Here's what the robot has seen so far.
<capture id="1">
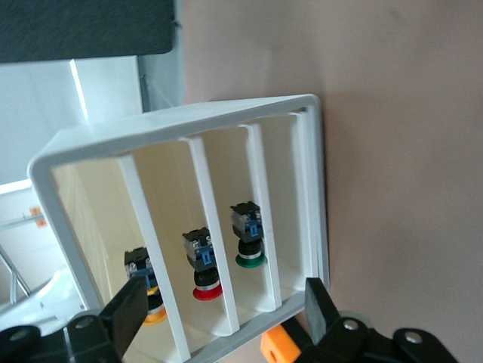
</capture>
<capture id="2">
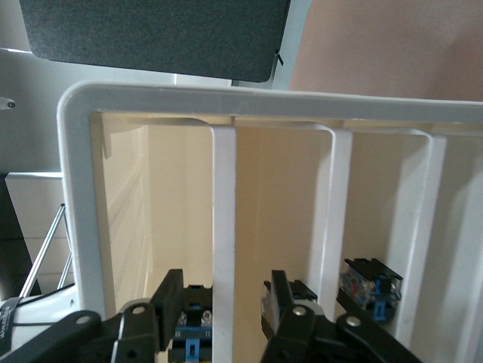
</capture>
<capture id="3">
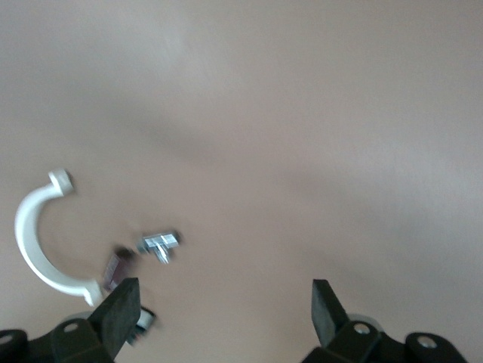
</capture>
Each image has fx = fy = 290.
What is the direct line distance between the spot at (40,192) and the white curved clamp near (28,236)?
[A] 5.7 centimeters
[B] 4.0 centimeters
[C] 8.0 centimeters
C

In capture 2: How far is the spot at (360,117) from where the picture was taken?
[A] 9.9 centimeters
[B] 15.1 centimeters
B

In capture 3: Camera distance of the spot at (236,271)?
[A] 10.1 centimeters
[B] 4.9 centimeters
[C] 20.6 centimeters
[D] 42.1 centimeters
D

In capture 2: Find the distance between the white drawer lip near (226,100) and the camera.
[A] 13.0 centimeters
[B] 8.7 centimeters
A

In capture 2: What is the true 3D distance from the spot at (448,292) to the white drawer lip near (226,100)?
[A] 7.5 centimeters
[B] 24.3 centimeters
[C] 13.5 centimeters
B

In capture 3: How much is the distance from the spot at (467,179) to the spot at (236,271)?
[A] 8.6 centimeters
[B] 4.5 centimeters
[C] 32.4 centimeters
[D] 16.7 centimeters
C

